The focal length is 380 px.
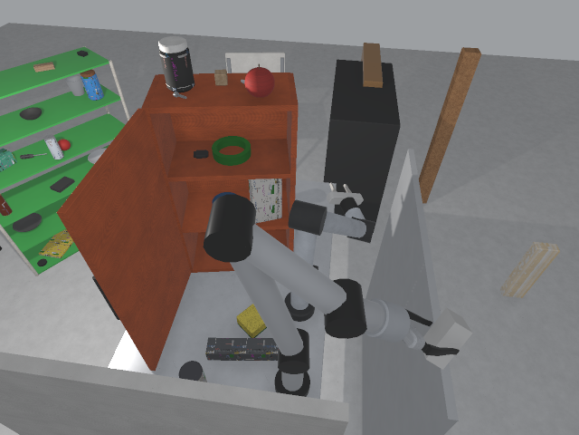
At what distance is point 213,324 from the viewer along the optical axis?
42.66 inches

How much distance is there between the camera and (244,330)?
1063 mm

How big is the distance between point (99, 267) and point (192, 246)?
52.5 centimetres

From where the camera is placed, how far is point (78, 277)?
7.603ft

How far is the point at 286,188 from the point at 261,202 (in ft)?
0.57

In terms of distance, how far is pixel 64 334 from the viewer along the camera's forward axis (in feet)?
6.74

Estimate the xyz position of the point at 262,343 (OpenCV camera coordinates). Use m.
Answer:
(-0.071, 0.334, 1.005)

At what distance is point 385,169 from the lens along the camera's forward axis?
222.1cm

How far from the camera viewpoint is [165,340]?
3.397 ft

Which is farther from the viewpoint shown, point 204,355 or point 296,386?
point 204,355

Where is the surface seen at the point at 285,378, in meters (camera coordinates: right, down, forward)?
(-0.010, 0.377, 0.885)

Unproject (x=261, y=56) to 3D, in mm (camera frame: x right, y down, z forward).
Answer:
(-201, -1135, 2668)

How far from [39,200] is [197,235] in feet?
4.68

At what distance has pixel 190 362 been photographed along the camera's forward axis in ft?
2.85

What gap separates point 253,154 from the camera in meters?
1.01

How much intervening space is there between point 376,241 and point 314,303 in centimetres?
204.4

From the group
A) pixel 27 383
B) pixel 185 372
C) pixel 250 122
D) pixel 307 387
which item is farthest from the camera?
pixel 250 122

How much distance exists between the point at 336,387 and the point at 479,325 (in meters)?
0.91

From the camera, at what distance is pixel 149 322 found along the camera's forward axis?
3.028 feet

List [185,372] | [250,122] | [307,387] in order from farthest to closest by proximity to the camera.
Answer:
[250,122] → [307,387] → [185,372]

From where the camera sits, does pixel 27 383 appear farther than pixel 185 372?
No

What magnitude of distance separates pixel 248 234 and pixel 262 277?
114 millimetres

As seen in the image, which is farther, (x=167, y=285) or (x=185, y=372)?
(x=167, y=285)
